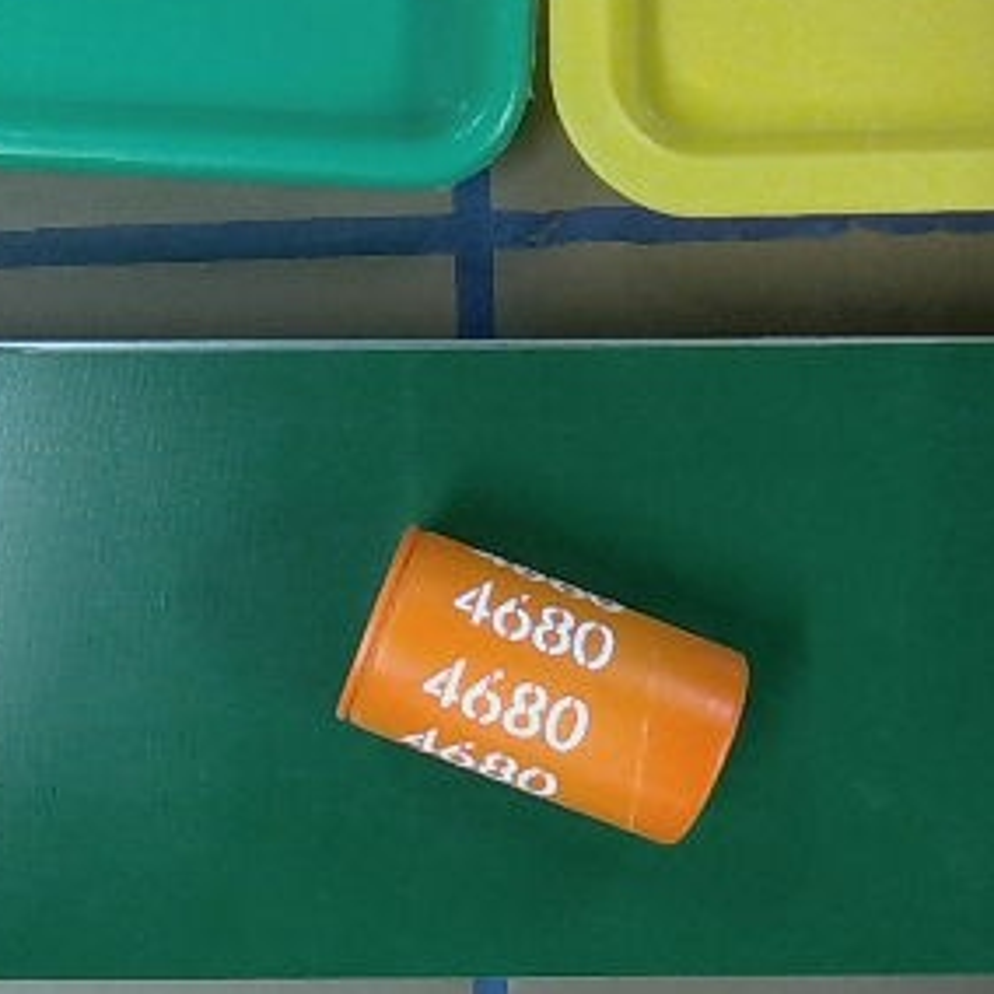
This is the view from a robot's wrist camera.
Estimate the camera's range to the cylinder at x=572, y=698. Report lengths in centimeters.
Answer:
About 35.0 centimeters from the camera.
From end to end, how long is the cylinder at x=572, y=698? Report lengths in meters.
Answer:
Maybe 0.081 meters.
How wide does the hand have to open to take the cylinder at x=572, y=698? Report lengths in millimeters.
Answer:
About 45 millimeters, judging by the image.
